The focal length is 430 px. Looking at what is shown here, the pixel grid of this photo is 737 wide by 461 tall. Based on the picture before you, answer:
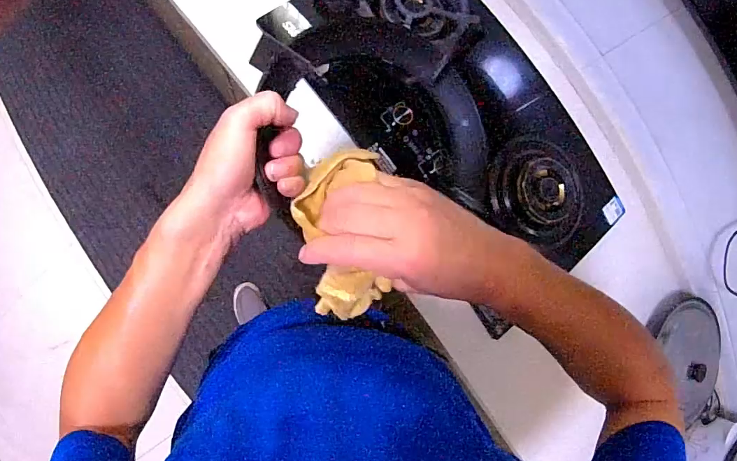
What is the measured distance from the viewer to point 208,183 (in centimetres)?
28.6

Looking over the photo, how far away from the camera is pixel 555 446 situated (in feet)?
2.501

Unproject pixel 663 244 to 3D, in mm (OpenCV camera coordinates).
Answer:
(703, 14, 842)

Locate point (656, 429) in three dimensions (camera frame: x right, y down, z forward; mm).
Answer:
(251, 159, 275)

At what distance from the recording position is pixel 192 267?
0.991 ft

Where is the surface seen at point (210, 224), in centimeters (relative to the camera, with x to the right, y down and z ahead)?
(-11.4, -0.6, 29.7)

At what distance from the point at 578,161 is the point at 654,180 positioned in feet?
0.632

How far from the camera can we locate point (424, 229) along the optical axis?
0.282 m

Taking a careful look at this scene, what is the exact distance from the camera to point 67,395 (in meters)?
0.279

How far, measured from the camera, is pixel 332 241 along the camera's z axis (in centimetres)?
28.8

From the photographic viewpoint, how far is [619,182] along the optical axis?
844 mm

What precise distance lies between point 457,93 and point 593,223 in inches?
15.22

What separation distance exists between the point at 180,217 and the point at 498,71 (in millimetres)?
702

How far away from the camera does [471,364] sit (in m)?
0.762

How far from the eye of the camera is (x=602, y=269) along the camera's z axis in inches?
31.97
